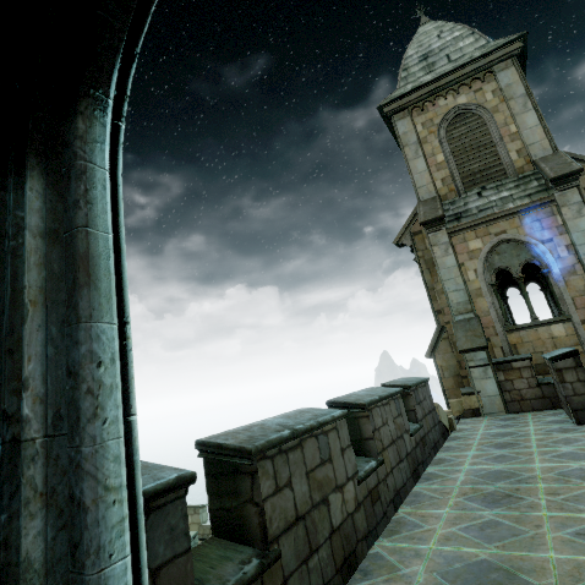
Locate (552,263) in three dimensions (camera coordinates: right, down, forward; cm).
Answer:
(856, -103, 1374)

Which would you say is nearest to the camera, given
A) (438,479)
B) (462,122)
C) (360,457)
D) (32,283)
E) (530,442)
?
(32,283)

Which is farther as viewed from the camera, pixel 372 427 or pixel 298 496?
pixel 372 427

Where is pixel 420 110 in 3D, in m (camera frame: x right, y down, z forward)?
(5.53, -8.00, 17.06)

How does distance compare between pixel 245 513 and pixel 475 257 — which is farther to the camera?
pixel 475 257

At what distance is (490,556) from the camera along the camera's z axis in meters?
4.65

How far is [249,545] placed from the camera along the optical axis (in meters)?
3.57

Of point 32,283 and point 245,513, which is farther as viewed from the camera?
point 245,513

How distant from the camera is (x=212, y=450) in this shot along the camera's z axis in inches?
148

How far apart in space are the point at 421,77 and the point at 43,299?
2014 centimetres

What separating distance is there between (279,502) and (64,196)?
338 centimetres

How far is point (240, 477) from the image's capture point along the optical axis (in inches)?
145

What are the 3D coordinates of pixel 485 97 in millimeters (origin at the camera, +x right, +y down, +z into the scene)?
(7702, -7928, 15908)

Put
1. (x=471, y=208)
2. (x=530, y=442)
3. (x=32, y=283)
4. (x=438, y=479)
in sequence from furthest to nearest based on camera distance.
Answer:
(x=471, y=208)
(x=530, y=442)
(x=438, y=479)
(x=32, y=283)

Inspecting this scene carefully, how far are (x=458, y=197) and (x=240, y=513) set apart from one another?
15325 mm

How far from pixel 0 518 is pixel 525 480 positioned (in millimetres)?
7754

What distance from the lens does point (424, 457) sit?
8.64 metres

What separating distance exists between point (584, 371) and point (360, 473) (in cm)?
773

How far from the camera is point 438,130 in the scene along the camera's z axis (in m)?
16.5

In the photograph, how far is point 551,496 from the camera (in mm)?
6091

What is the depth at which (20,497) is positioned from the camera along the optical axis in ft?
3.66

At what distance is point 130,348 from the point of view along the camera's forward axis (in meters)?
1.53

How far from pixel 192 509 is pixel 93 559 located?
2050cm
